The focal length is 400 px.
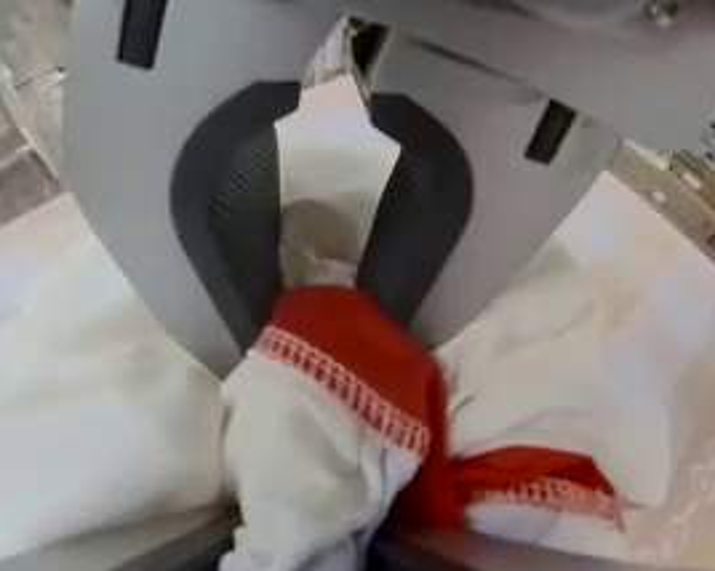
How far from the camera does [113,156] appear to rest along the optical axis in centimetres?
7.8

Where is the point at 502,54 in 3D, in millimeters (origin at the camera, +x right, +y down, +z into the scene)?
(31, -47, 77)

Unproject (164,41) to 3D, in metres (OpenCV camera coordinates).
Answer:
(-0.037, -0.050, 0.068)

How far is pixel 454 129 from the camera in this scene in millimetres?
85

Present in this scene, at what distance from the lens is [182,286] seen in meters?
0.097

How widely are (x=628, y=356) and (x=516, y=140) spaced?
5.63 inches

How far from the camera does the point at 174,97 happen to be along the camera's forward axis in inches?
2.89

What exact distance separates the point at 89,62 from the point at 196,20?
0.082 ft

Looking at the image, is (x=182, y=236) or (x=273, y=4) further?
(x=182, y=236)

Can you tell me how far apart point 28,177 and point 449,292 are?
159.3 centimetres

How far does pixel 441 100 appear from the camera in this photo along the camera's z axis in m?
0.082

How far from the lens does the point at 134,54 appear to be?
6.8cm

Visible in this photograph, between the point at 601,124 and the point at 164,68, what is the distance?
9.5cm

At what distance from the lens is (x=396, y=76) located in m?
0.079

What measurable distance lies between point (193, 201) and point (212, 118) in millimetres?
21

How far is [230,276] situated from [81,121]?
5.2 cm

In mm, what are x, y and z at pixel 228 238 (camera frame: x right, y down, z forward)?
(-33, -12, 100)

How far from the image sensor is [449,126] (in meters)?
0.084

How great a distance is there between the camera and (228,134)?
8.3 centimetres
